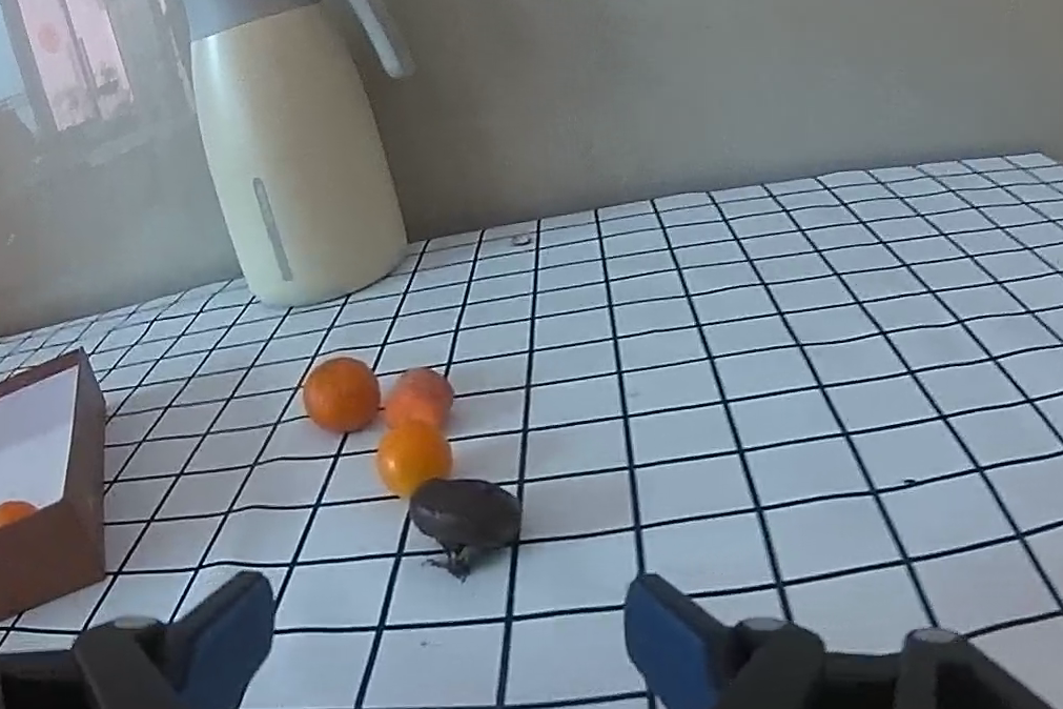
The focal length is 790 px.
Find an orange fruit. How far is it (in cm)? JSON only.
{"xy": [339, 391], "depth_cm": 38.4}
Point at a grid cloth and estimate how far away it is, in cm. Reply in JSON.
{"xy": [981, 401], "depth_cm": 28.5}
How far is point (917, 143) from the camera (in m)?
0.55
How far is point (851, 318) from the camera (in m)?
0.37
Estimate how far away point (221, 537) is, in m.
0.34
